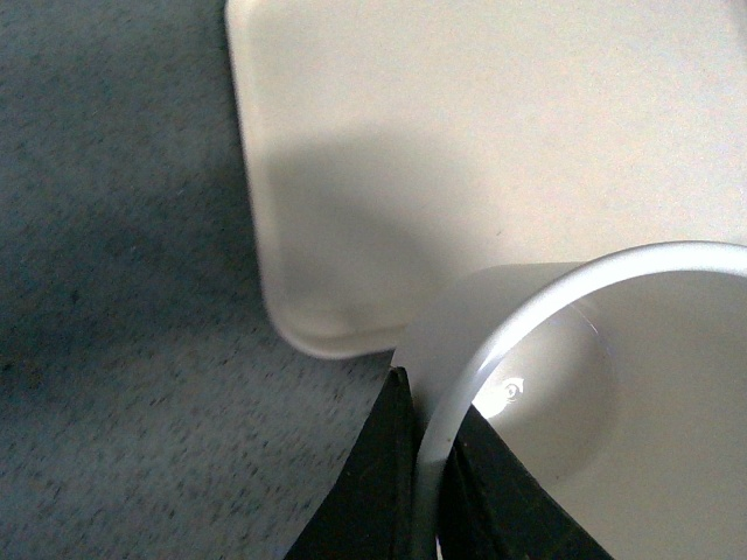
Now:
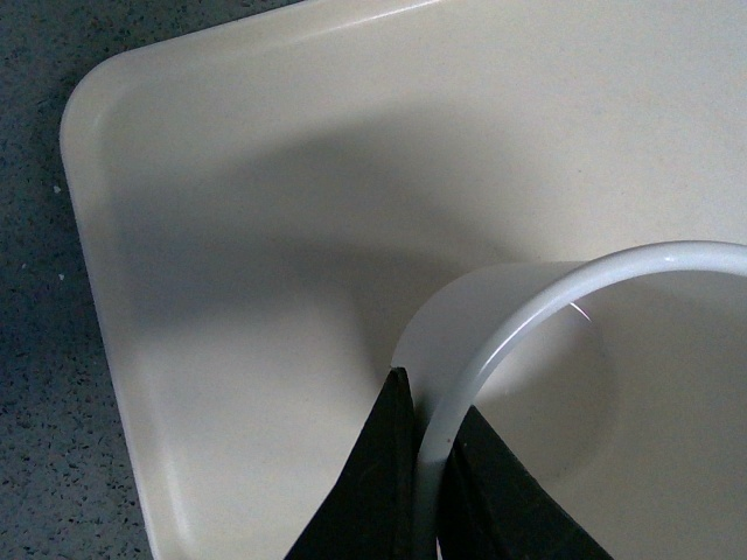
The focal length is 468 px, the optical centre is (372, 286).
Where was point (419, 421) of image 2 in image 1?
on the gripper
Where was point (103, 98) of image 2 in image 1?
out of view
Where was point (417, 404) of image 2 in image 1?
on the gripper
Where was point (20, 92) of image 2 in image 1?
out of view
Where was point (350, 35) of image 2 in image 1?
out of view
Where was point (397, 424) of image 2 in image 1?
on the gripper
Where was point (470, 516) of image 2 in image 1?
on the gripper
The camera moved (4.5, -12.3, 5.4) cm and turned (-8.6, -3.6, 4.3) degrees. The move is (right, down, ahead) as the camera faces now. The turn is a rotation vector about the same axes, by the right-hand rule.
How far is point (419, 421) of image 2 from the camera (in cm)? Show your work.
Same point in image 1: it moves with the camera, so can't triangulate
Depth by eye ≈ 8.0 cm
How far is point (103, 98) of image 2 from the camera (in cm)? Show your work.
Same point in image 1: out of view, so can't triangulate
Depth by eye ≈ 17.4 cm
